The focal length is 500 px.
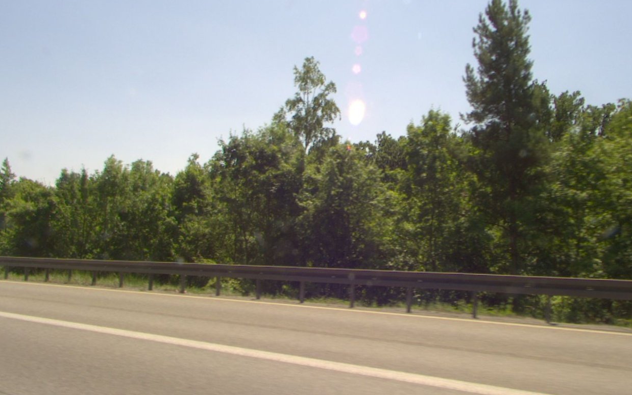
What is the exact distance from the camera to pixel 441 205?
18.0m

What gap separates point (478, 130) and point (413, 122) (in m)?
2.43

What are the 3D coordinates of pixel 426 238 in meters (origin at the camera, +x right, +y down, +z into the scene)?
(4.01, 1.44, 18.06)

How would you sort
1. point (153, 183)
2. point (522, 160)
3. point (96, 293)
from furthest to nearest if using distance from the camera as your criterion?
point (153, 183), point (522, 160), point (96, 293)

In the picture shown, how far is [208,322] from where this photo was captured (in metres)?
8.46

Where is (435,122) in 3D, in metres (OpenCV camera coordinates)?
(4.19, -2.53, 17.58)

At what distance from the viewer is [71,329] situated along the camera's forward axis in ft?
25.6

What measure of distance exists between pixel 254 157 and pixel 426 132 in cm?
732

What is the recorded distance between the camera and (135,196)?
1048 inches

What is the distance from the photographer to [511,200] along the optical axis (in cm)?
1865

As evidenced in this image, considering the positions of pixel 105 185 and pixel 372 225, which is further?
pixel 105 185

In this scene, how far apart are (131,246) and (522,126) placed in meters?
20.6

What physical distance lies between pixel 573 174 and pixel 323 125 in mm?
13842

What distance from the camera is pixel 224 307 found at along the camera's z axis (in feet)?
33.2

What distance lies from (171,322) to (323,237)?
12.5m

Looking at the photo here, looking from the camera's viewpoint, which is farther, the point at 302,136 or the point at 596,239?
the point at 302,136

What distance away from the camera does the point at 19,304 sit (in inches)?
422

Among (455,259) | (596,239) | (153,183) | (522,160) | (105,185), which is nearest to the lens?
(596,239)

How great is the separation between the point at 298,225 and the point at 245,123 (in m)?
5.59

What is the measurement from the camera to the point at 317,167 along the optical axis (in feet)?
73.4

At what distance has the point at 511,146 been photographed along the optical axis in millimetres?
16309

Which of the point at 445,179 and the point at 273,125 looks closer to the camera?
the point at 445,179

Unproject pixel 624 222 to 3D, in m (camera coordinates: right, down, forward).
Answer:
(9.27, 0.72, 14.70)
